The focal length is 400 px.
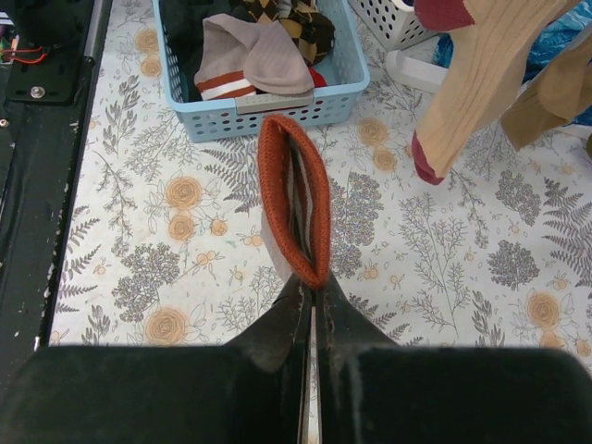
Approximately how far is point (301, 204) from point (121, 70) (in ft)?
1.521

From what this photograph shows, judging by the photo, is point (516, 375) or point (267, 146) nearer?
point (516, 375)

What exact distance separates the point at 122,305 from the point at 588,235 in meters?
0.546

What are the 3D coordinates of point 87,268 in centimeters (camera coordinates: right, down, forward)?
(-21.4, 4.8, 42.0)

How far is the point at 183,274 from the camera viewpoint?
42.5cm

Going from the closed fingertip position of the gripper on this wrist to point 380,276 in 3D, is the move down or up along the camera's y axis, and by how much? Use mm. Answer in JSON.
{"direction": "down", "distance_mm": 40}

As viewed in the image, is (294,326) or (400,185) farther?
(400,185)

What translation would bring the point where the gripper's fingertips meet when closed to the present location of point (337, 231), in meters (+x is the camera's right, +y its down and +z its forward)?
(0.040, -0.009, 0.303)

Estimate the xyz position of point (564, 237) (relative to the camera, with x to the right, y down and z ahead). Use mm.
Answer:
(330, 19, 471)

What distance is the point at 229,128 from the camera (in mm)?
454

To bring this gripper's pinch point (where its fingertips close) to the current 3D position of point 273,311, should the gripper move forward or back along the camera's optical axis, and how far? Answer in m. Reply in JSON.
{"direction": "back", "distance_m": 0.049}

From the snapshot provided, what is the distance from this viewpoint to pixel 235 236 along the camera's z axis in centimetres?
44.2

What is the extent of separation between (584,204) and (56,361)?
59.7cm

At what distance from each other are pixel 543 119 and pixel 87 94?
20.69 inches

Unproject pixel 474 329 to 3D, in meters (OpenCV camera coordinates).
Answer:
(0.195, 0.118, 0.426)

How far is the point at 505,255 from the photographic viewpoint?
1.499 ft

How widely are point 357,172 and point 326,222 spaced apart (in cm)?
36.5

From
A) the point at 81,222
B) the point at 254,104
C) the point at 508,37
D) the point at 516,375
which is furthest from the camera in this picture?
the point at 81,222

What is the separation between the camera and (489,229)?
0.466 m

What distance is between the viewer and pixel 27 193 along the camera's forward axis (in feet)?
1.444

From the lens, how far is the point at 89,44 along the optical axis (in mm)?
510

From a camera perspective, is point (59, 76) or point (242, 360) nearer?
point (242, 360)

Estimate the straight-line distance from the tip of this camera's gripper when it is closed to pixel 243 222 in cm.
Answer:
30.6

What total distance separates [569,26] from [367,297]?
45.4 cm

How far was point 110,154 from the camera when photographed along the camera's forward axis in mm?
464

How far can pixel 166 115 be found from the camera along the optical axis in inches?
19.10

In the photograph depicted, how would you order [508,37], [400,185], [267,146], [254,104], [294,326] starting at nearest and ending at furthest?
[294,326], [267,146], [508,37], [254,104], [400,185]
